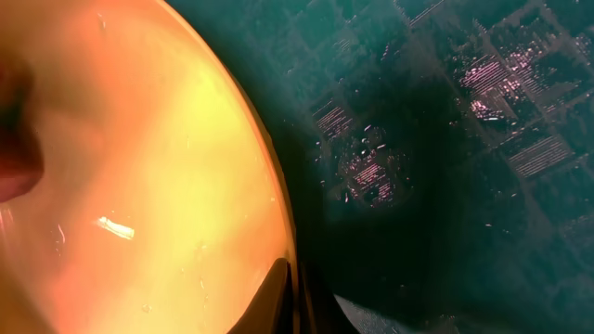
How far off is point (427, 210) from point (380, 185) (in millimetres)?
15

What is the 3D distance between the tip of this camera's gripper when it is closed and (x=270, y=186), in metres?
0.03

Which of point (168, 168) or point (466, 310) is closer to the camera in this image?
point (466, 310)

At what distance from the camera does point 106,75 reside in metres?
0.12

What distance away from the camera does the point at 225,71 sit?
0.336 ft

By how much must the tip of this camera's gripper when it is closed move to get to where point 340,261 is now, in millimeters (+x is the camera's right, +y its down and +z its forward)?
(15, -4, 1)

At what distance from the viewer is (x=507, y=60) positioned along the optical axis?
0.243 ft

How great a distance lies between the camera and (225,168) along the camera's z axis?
0.11m

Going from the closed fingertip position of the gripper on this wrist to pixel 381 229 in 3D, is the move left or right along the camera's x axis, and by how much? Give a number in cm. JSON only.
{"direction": "right", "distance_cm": 2.6}

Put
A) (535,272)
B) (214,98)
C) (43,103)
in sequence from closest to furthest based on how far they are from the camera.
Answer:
(535,272) → (214,98) → (43,103)

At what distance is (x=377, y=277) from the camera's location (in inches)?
3.64

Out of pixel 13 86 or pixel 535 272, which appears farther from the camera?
pixel 13 86

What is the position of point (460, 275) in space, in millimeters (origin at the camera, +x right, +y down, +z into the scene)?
(47, 31, 84)

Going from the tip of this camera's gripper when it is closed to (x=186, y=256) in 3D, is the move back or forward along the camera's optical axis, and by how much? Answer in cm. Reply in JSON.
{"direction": "forward", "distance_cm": 2.4}

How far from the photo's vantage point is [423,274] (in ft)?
0.29

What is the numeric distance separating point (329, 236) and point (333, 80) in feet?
0.16

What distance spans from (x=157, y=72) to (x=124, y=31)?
22 mm

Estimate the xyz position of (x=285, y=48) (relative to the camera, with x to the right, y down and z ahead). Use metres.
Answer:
(-0.003, -0.037, 0.094)

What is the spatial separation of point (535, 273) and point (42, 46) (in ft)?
0.64

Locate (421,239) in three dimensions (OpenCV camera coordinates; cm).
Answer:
(3.7, 2.1, 8.7)

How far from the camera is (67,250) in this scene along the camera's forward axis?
14.1cm

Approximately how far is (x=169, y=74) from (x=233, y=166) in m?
0.04

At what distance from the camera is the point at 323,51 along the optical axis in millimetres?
90

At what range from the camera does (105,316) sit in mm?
137

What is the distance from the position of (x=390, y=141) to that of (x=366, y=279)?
0.04m

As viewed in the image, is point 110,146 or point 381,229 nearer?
point 381,229

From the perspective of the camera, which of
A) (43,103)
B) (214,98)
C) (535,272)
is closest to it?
(535,272)
